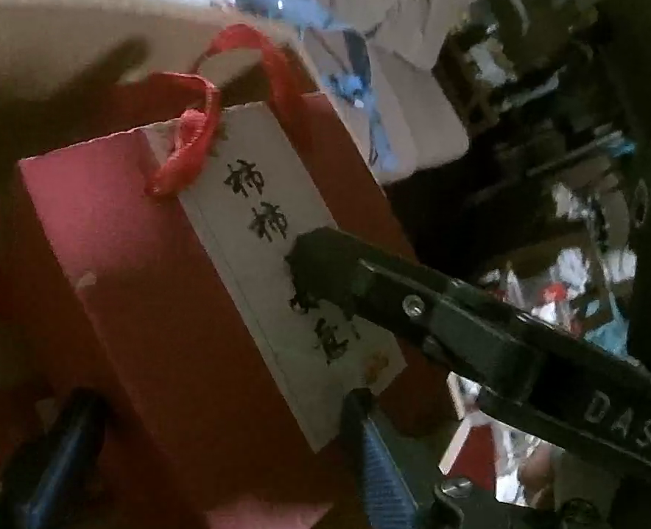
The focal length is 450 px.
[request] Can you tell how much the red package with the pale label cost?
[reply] No, I can't tell its price from the photo.
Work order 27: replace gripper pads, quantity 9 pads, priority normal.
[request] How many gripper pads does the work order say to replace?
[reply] 9 pads
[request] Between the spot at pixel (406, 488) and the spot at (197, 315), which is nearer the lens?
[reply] Pretty sure it's the spot at pixel (406, 488).
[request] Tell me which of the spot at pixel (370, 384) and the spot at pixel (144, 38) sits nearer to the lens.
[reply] The spot at pixel (370, 384), it seems.
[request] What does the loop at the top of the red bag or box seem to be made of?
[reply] It seems to be made of fabric ribbon.
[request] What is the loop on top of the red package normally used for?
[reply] It is normally used as a handle for carrying the package.
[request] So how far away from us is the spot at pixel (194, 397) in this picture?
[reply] Looks like 3.8 inches.
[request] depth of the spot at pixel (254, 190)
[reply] 5.0 inches from the camera.
